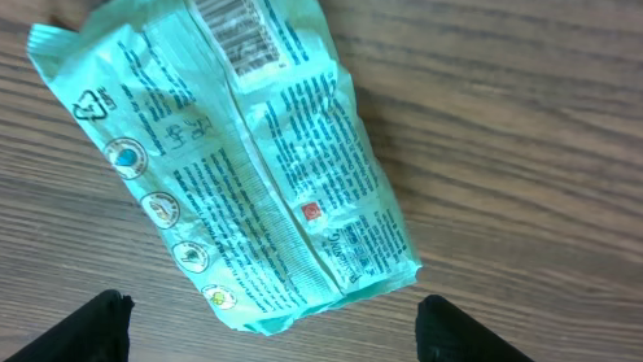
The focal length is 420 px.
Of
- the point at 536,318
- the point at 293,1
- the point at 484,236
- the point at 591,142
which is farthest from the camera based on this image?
the point at 536,318

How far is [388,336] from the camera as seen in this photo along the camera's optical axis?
20.6 centimetres

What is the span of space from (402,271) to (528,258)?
0.067 meters

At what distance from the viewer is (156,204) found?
127 millimetres

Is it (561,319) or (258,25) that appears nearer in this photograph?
(258,25)

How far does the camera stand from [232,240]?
13.4cm

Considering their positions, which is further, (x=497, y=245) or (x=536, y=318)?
(x=536, y=318)

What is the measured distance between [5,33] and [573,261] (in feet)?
0.743

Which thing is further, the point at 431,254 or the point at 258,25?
the point at 431,254

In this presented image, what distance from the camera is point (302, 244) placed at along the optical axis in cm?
13.8

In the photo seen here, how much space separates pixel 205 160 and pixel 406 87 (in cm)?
6.8

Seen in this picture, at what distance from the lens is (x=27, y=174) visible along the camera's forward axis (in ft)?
0.481

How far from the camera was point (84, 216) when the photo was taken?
0.520 feet

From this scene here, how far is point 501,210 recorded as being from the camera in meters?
0.168

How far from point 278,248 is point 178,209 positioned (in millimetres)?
34

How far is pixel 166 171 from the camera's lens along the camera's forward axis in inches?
4.83

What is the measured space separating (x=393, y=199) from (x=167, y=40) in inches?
3.32

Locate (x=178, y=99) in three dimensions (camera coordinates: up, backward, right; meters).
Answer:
(0.023, -0.114, -0.040)

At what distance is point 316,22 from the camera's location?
0.111 m

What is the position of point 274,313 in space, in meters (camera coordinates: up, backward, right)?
(-0.047, -0.150, -0.017)

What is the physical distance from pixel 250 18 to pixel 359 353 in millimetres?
170

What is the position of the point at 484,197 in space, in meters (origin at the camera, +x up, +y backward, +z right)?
(-0.006, -0.165, 0.061)

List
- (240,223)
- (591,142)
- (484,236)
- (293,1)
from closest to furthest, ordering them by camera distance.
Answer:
(293,1)
(240,223)
(591,142)
(484,236)
